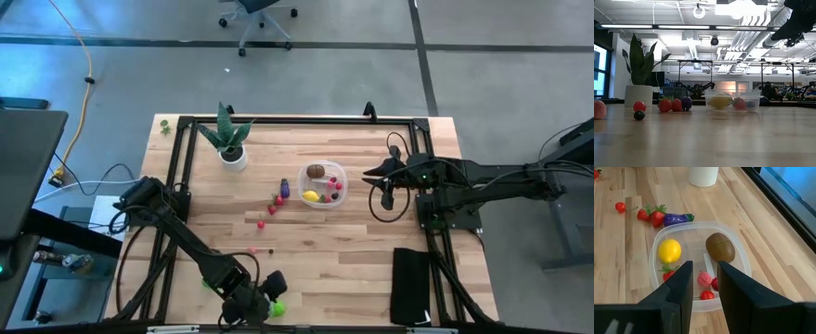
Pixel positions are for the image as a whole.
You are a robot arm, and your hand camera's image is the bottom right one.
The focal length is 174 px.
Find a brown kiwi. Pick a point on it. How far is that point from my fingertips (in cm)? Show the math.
Where the fingertips would meet: pixel (708, 268), depth ≈ 10.9 cm
Brown kiwi: pixel (720, 246), depth ≈ 32.8 cm
Forward = object depth - fingertip depth = 32.8 - 10.9 = 21.9 cm
Right of the fingertips ≈ 4.4 cm
Down from the fingertips ≈ -0.4 cm
Total distance = sqrt(forward^2 + right^2 + down^2) = sqrt(21.9^2 + 4.4^2 + (-0.4)^2) = 22.3 cm
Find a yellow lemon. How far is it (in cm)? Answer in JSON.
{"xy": [669, 250], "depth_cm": 33.0}
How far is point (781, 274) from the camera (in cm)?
35.0
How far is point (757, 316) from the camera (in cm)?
5.5
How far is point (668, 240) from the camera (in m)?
0.343
